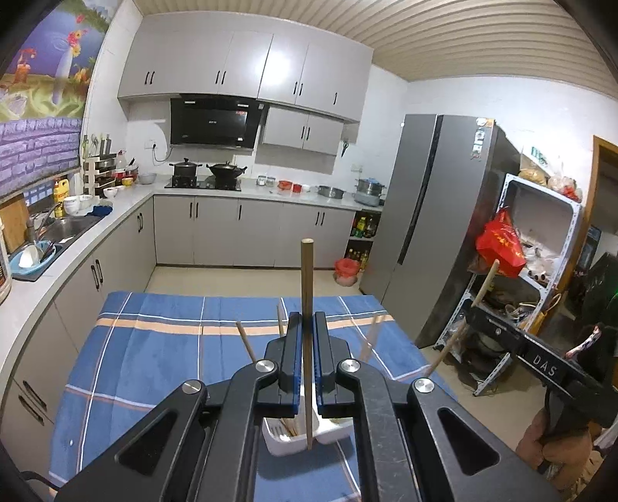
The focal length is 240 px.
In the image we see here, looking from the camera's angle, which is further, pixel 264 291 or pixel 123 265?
pixel 264 291

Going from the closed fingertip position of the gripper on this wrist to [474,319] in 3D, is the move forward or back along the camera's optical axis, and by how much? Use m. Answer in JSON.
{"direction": "forward", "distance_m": 0.034}

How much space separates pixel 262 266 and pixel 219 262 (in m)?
0.45

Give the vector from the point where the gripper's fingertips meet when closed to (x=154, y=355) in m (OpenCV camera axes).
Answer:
(-0.314, 0.167, 0.252)

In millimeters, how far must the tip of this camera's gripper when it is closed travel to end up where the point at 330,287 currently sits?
2238

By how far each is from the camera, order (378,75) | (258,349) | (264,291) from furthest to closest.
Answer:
(378,75) > (264,291) > (258,349)

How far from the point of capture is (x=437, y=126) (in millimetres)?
1372

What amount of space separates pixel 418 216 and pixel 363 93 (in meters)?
1.47

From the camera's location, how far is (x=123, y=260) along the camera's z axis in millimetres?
1150

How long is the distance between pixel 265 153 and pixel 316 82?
953 mm

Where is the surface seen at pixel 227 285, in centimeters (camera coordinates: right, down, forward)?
(-71.2, 24.7, 202.2)

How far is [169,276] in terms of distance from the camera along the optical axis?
1914 millimetres

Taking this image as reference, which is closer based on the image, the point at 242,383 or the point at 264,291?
the point at 242,383

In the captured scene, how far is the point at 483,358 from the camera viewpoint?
130.2cm

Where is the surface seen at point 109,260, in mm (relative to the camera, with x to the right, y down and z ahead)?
(-1071, 16, 955)

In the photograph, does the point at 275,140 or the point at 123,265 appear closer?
the point at 123,265

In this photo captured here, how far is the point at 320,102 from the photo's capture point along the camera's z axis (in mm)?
1952

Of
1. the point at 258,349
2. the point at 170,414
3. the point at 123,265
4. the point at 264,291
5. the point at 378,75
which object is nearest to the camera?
the point at 170,414

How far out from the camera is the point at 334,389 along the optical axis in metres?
0.07

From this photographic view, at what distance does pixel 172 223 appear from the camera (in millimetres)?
1880

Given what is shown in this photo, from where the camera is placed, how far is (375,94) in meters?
2.40

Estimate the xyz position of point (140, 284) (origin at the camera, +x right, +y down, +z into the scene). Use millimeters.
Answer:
(-1297, 206, 1507)

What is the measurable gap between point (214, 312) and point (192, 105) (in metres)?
2.11

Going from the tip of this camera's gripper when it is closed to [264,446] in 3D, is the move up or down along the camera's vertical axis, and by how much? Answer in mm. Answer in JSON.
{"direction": "down", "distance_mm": 267}

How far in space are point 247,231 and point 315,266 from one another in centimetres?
84.0

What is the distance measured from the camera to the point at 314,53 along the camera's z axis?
5.465 feet

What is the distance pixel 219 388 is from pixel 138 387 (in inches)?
16.42
